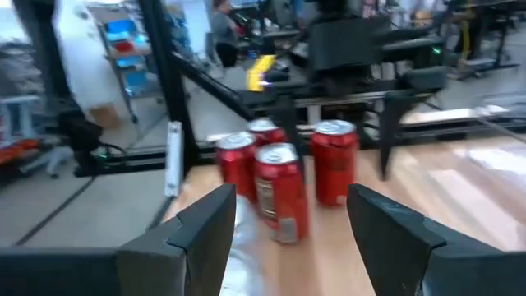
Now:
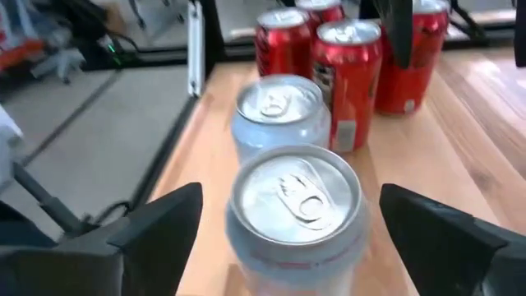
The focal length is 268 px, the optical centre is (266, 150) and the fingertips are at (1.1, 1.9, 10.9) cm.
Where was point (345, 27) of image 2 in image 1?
[276, 150]
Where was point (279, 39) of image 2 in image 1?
[233, 157]
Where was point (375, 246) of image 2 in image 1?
out of view
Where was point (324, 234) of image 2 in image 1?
out of view
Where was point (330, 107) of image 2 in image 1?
[273, 208]
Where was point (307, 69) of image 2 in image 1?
[257, 177]
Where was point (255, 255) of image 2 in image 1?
out of view
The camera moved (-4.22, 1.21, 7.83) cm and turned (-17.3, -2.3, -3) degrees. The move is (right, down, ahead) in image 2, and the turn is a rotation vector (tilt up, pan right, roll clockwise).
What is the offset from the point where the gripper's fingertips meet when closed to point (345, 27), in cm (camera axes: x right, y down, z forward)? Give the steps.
Match in image 1: (276, 150)
Lens distortion: small
With the camera's turn undone = (276, 150) rotated by (17.3, 2.3, 3) degrees = (290, 67)
Shift in x = 290 − 345 = -55 px
Pixels from centre = 290 − 266 = 24 px
Depth = (focal length × move right − pixels from centre × move ahead) / shift = (268 × (-4.22) − 24 × 7.83) / (-55) = (-1130.96 − 187.92) / (-55) = -1318.88 / (-55) = 24.0 cm
Right of the camera = (x − centre x) × depth / focal length = (345 − 266) × 24.0 / 268 = 7.1 cm
Down from the camera = (y − centre y) × depth / focal length = (27 − 150) × 24.0 / 268 = -11.0 cm
From the fingertips = (right, down, depth) − fingertips = (7.1, -11.0, 24.0) − (1.1, 1.9, 10.9) = (6.0, -12.9, 13.1) cm
Between the fingers? no
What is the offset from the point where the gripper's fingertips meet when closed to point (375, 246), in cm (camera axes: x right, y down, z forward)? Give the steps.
Match in image 1: out of view, so can't triangulate
Depth ≈ 21.3 cm
Right of the camera = (x − centre x) × depth / focal length = (375 − 266) × 21.3 / 268 = 8.7 cm
Down from the camera = (y − centre y) × depth / focal length = (246 − 150) × 21.3 / 268 = 7.6 cm
From the fingertips = (right, down, depth) − fingertips = (8.7, 7.6, 21.3) − (1.1, 1.9, 10.9) = (7.6, 5.7, 10.4) cm
Between the fingers? no
